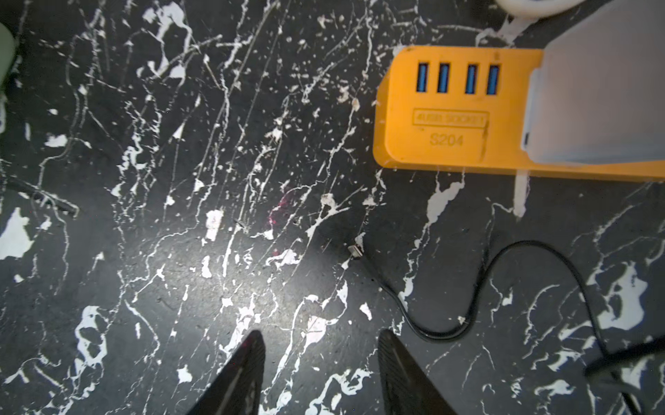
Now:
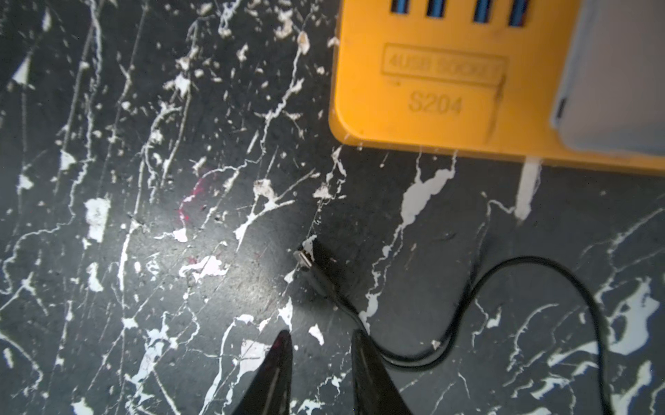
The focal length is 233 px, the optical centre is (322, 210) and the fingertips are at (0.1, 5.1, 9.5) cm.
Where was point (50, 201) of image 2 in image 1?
[184, 213]
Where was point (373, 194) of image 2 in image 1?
[406, 201]
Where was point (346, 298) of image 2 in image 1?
[388, 281]
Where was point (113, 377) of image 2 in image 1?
[210, 347]
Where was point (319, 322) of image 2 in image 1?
[368, 300]
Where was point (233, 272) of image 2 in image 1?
[304, 261]
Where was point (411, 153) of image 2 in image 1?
[432, 171]
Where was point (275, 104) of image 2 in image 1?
[337, 143]
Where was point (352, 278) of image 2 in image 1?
[392, 265]
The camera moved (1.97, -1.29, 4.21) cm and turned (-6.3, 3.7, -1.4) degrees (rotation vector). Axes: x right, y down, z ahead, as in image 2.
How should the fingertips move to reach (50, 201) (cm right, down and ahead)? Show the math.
In image 1: (184, 213)
Lens distortion: small
Corrected for the turn = (184, 213) rotated by (6.3, -3.7, 1.4) degrees = (162, 183)
Parallax in x = 162 - 50 = 112 px
Pixels from centre = 162 - 322 = -160 px
Depth = (focal length * move right - pixels from centre * move ahead) / parallax = (233 * 1.97 - (-160) * 4.21) / 112 = (459.01 - (-673.6)) / 112 = 1132.61 / 112 = 10.1 cm
Right of the camera = (x - centre x) * depth / focal length = (50 - 322) * 10.1 / 233 = -11.8 cm
Down from the camera = (y - centre y) * depth / focal length = (201 - 210) * 10.1 / 233 = -0.4 cm
Offset = (right, down, depth) - fingertips = (-11.8, -0.4, 10.1) - (0.1, 5.1, 9.5) = (-11.9, -5.5, 0.6) cm
Between the fingers? no
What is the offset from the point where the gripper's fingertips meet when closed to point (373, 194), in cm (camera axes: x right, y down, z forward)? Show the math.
In image 1: (406, 201)
Lens distortion: small
Corrected for the turn = (406, 201) rotated by (6.3, -3.7, 1.4) degrees = (391, 177)
Parallax in x = 391 - 373 = 18 px
Pixels from centre = 391 - 322 = 69 px
Depth = (focal length * move right - pixels from centre * move ahead) / parallax = (233 * 1.97 - 69 * 4.21) / 18 = (459.01 - 290.49) / 18 = 168.52 / 18 = 9.4 cm
Right of the camera = (x - centre x) * depth / focal length = (373 - 322) * 9.4 / 233 = 2.1 cm
Down from the camera = (y - centre y) * depth / focal length = (194 - 210) * 9.4 / 233 = -0.6 cm
Offset = (right, down, depth) - fingertips = (2.1, -0.6, 9.4) - (0.1, 5.1, 9.5) = (2.0, -5.7, -0.1) cm
Between the fingers? no
